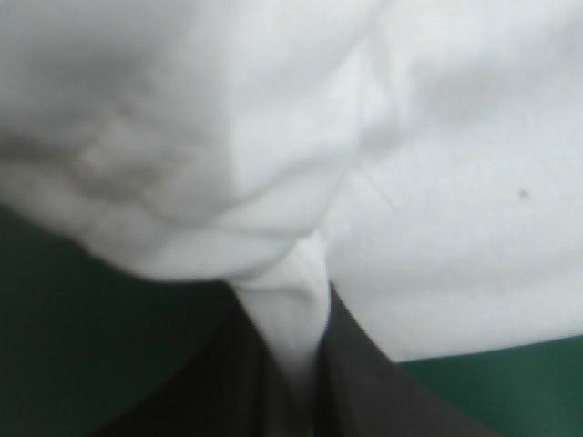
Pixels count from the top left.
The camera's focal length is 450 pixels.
- I'd like the distance from the camera to the point at x=302, y=378. No need to be exact. Say it as you would aloud.
- four inches
- Can you tell if the point at x=416, y=411 is closer to the camera than the point at x=277, y=366? (Y/N)
- Y
- Please tell me the depth of the point at x=212, y=346 as seen from the camera. No need to be exact. Say it as you would aloud.
- three inches
- What's the depth to the point at x=213, y=372? No need to be exact. Say it as you would aloud.
- three inches
- What distance separates the point at x=200, y=352 from the camera? No need to be exact. Say it as you would aloud.
- three inches
- For this image, determine the depth of the point at x=276, y=330. No need to be exact. Say it as you would aloud.
- four inches
